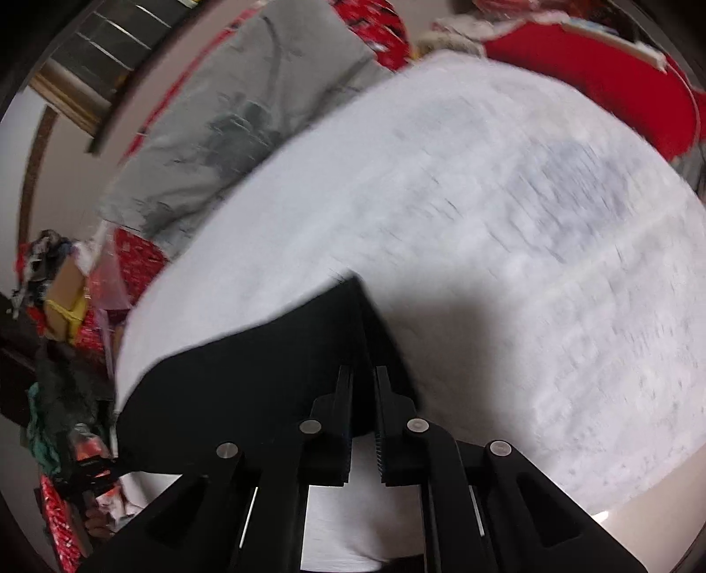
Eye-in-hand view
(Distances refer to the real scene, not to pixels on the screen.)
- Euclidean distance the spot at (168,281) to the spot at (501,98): 65.3 centimetres
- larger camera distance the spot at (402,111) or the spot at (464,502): The spot at (402,111)
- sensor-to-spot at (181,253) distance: 51.6 centimetres
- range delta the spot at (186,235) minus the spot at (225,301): 22.5 centimetres
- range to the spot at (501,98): 18.6 centimetres
